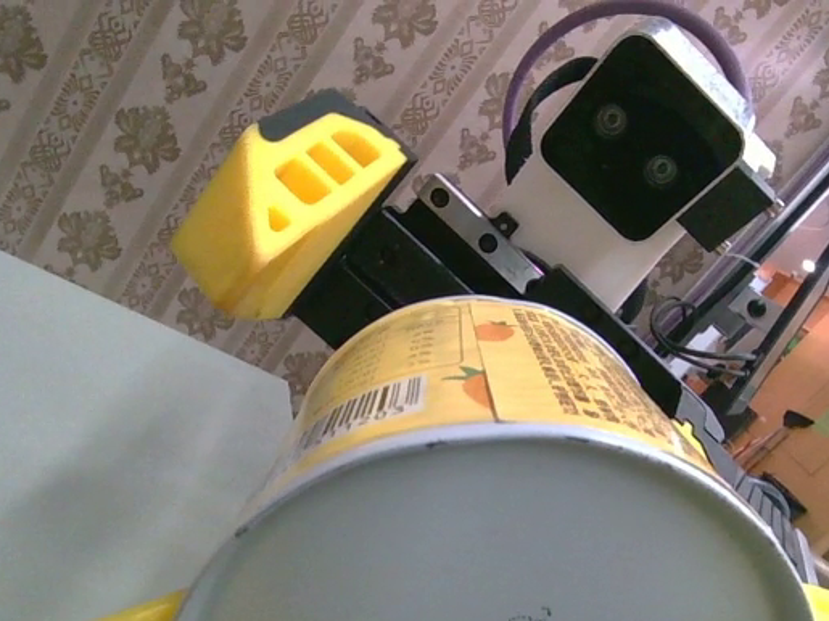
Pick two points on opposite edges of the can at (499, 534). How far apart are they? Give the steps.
True size ≈ 5.3 cm
Endpoints: (235, 534), (768, 534)
Size in the image = 768 - 235 = 533 px
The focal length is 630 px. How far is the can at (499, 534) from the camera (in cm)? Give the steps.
Distance = focal length * true size / size in the image = 630 * 5.3 / 533 = 6.3 cm
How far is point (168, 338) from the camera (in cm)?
27.5
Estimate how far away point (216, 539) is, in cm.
20.2
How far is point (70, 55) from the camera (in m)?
0.615
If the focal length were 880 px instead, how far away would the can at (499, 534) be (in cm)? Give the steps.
Distance = focal length * true size / size in the image = 880 * 5.3 / 533 = 8.8 cm
